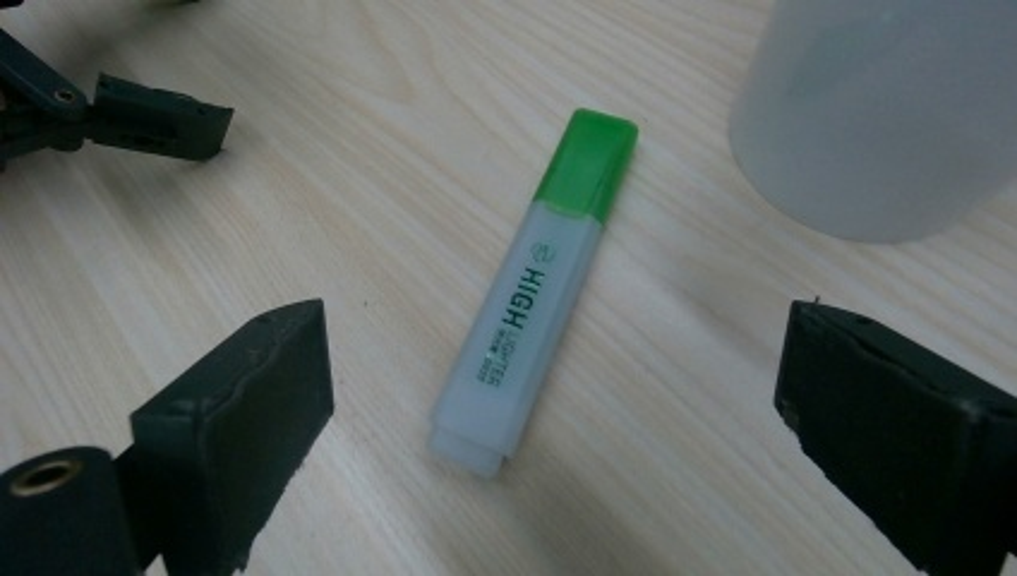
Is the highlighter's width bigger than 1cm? Yes
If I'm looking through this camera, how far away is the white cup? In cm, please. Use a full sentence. The range from the camera to the white cup is 12.3cm.
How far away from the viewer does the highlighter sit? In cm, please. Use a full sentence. The camera is separated from the highlighter by 15.3cm.
